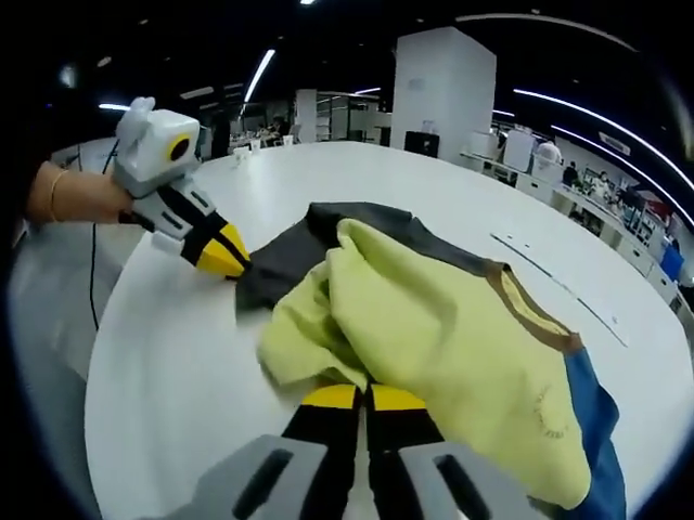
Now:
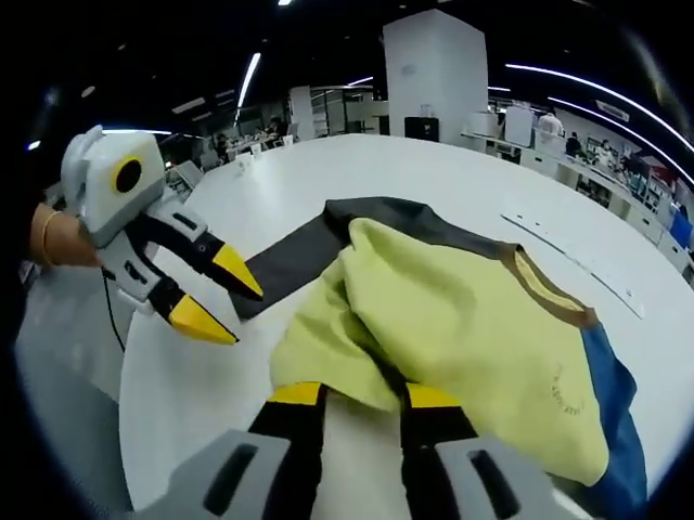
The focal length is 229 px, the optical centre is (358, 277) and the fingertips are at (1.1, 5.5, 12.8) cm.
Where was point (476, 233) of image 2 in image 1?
[463, 249]
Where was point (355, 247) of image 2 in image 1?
[342, 249]
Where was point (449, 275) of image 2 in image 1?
[433, 287]
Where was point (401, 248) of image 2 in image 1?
[388, 256]
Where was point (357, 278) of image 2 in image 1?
[340, 280]
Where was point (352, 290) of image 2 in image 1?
[334, 292]
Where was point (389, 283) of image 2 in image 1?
[374, 288]
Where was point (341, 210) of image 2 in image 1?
[327, 211]
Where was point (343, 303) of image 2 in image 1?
[327, 303]
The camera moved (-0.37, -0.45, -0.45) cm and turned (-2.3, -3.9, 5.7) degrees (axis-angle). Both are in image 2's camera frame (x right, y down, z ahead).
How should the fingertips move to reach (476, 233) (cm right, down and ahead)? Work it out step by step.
Match in image 1: (463, 249)
Lens distortion: too large to triangulate
Depth by eye ≈ 27.3 cm
Right of the camera ≈ 15.8 cm
Down from the camera ≈ -5.9 cm
Offset = (right, down, depth) − fingertips = (15.8, -5.9, 27.3) − (1.1, 5.5, 12.8) = (14.7, -11.4, 14.5) cm
Between the fingers? no
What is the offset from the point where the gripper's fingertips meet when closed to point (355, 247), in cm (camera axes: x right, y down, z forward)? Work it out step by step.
Match in image 1: (342, 249)
Lens distortion: small
Without the rotation = (342, 249) rotated by (2.3, 3.9, -5.7) degrees = (354, 241)
Disparity in y = 241 − 247 = -6 px, too small to triangulate
Depth by eye ≈ 20.5 cm
Right of the camera = (x − centre x) × depth / focal length = (355 − 358) × 20.5 / 229 = -0.3 cm
Down from the camera = (y − centre y) × depth / focal length = (247 − 277) × 20.5 / 229 = -2.7 cm
Offset = (right, down, depth) − fingertips = (-0.3, -2.7, 20.5) − (1.1, 5.5, 12.8) = (-1.4, -8.2, 7.7) cm
Between the fingers? no
